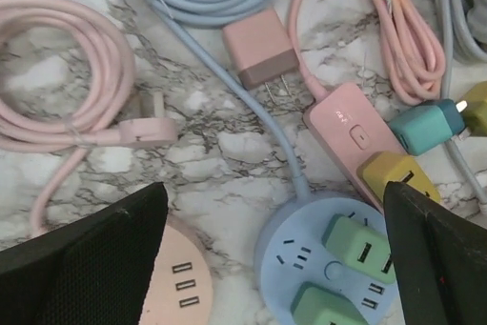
Splitting the picture with one vertical line so the pink power strip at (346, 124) and the teal charger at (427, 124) land on different sides, which side gets the pink power strip: right or left? Left.
Is the statement 'the round pink socket hub is to the left of the gripper, as the camera sees it' false or true? True.
Which side edge of the image is the pink power strip not nearer to than the round pink socket hub, left or right? Left.
